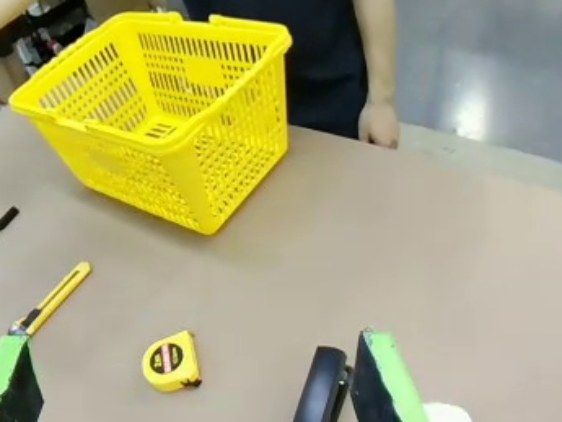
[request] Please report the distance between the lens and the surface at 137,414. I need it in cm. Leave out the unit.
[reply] 59.6
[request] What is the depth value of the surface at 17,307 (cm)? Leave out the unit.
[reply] 74.4
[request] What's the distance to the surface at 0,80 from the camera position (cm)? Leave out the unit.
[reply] 244.1
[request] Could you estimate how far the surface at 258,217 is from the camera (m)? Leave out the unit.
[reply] 0.772
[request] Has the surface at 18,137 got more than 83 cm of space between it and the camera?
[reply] yes
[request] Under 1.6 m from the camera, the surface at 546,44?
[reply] no
